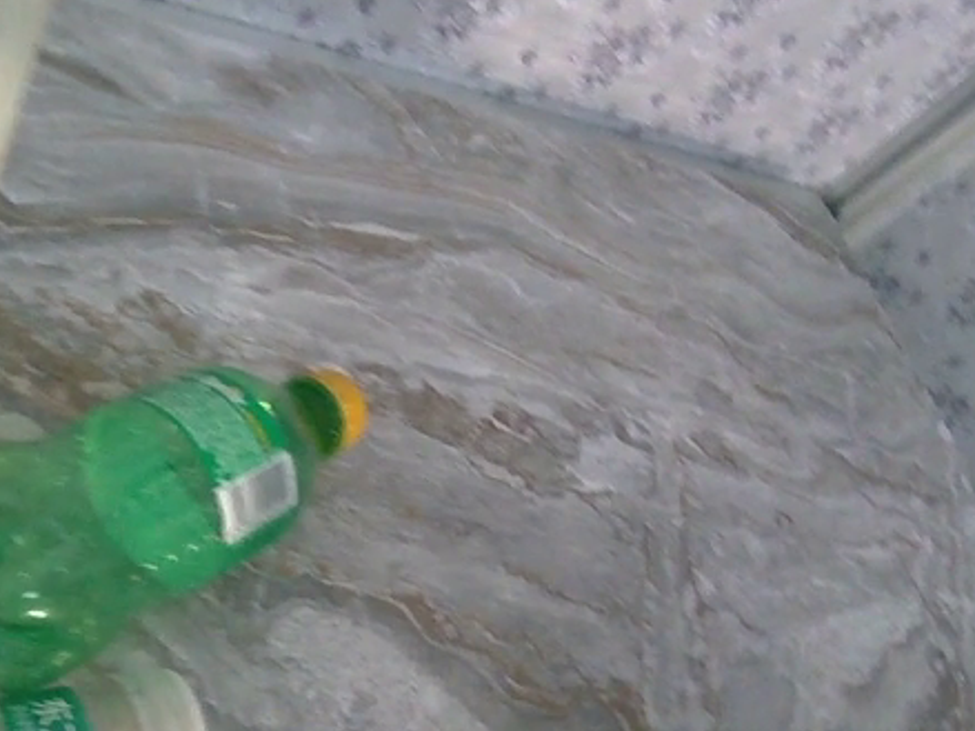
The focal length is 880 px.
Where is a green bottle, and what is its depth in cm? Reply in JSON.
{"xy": [43, 541], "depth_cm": 21.0}
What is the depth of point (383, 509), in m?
0.34
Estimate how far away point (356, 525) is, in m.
0.33
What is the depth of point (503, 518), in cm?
36.7
